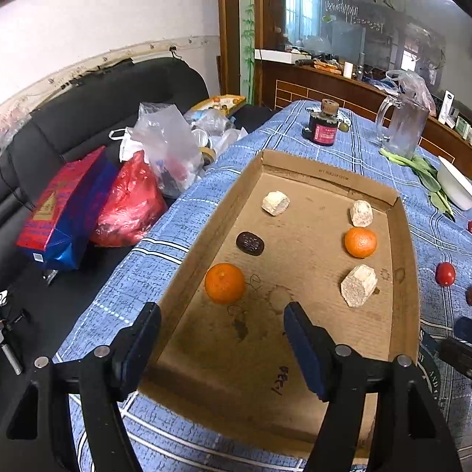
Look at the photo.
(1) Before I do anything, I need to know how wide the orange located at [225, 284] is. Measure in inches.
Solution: 1.3in
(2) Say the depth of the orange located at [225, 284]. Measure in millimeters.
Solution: 174mm
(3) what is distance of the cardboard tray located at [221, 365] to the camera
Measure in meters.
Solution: 0.156m
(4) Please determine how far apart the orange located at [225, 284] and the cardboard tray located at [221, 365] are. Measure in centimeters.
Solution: 6.4cm
